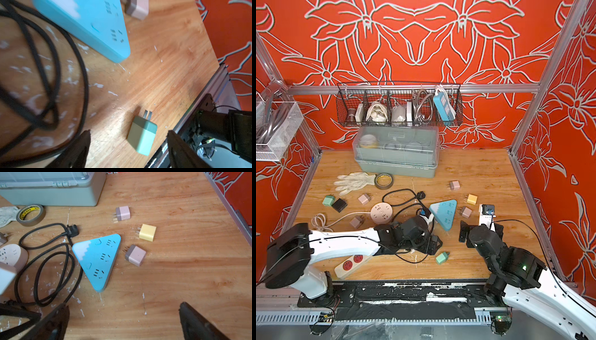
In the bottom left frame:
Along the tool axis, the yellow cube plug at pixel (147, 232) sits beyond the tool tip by 0.250 m.
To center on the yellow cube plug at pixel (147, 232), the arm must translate right.
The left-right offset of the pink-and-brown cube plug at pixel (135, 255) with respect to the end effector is 0.032 m right.
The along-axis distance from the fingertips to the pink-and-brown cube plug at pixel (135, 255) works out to 0.196 m.
